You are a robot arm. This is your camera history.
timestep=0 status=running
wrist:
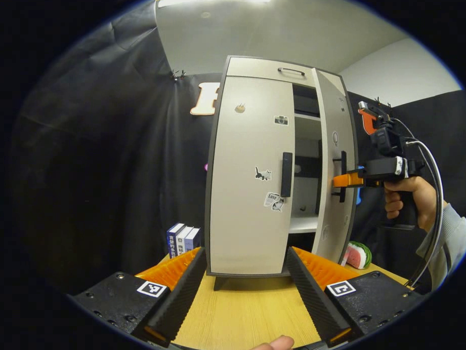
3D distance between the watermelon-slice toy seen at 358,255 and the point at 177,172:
107.8 centimetres.
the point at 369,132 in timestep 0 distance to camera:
71.0 centimetres.
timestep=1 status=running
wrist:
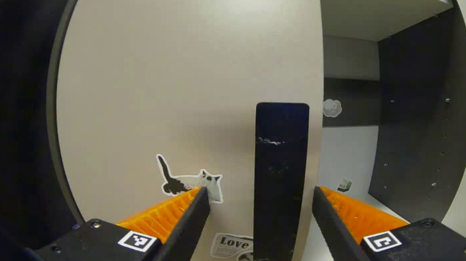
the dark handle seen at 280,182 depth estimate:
14.2 centimetres.
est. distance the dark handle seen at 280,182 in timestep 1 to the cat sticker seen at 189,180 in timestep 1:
6.6 centimetres.
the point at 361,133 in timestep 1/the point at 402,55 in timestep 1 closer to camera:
The point at 402,55 in timestep 1.
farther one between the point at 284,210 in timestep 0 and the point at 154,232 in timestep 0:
The point at 154,232 in timestep 0.
